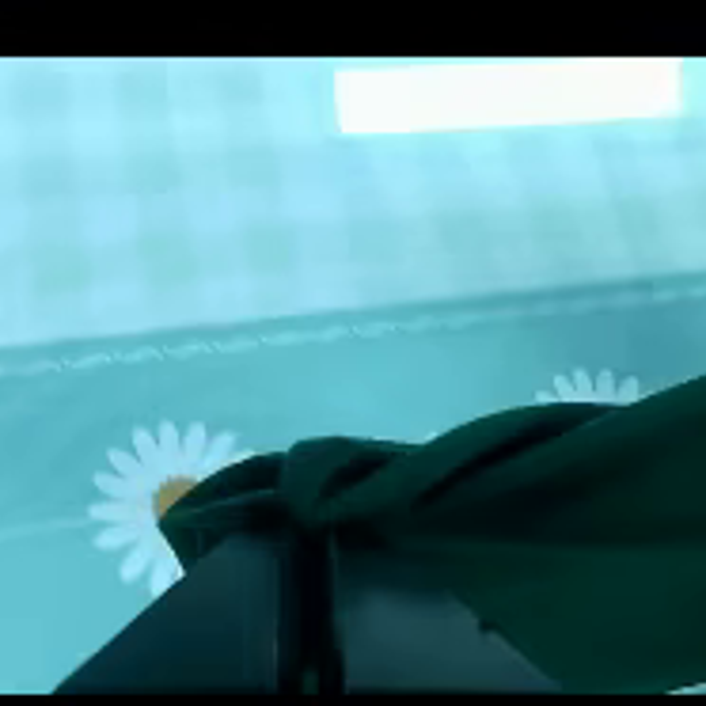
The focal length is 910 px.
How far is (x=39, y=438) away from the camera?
58.8 cm

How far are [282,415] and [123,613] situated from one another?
0.168 meters

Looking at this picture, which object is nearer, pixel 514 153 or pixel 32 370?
pixel 32 370

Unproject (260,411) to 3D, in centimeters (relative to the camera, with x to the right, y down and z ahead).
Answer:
(-6.4, 4.1, 62.6)

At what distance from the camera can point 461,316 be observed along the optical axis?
692mm

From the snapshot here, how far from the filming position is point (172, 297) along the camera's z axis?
648 millimetres

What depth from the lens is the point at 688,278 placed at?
2.465 feet

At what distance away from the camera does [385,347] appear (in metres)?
0.668

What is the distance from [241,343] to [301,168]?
159 millimetres

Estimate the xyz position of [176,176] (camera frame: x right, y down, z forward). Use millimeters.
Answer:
(-133, -133, 689)

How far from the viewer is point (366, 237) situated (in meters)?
0.702

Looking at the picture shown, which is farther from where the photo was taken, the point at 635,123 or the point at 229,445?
the point at 635,123

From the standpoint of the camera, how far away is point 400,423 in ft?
2.117

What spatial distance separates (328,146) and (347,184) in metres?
0.037

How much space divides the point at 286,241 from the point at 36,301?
18.6 cm

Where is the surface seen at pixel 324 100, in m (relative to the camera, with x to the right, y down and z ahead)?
(-0.023, -0.204, 0.747)

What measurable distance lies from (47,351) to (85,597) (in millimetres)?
169

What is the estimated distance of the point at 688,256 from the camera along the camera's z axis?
761 mm

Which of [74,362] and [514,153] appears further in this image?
[514,153]

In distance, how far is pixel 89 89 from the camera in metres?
0.704

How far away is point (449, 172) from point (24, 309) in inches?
13.67
